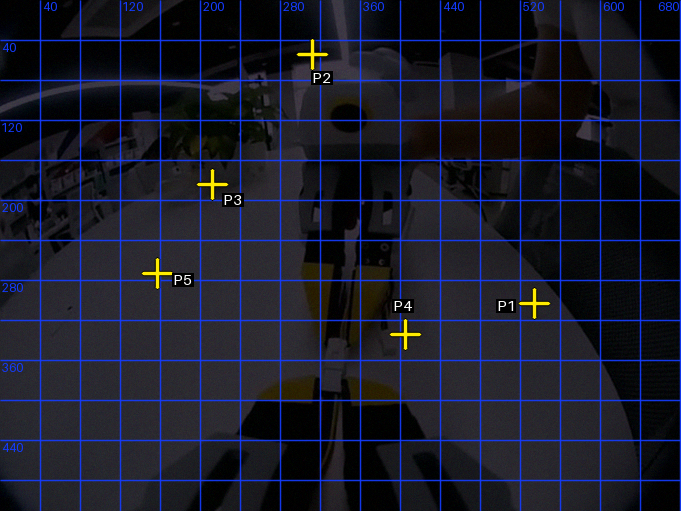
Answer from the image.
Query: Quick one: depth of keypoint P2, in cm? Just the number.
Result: 427.1
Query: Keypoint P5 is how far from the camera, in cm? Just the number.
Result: 25.5
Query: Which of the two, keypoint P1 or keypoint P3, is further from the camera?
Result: keypoint P3
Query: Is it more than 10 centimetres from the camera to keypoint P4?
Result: yes
